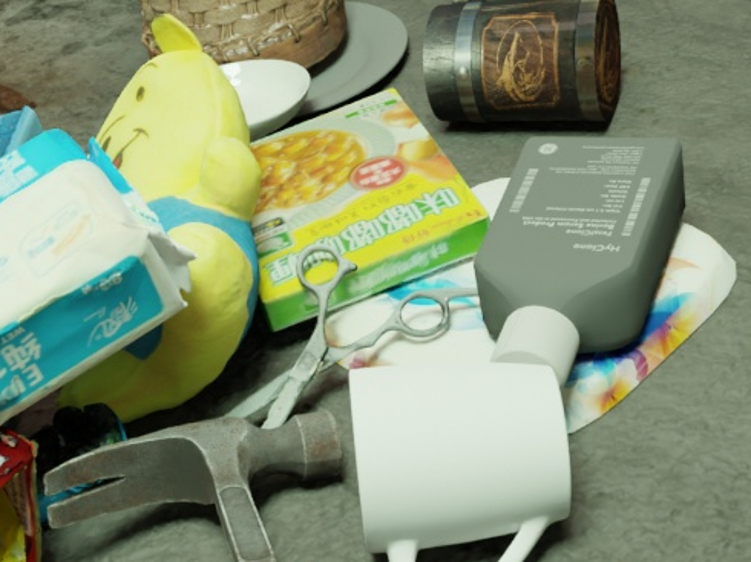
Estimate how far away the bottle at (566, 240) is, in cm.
70.1
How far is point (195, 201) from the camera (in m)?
0.726
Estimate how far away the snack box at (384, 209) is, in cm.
81.5
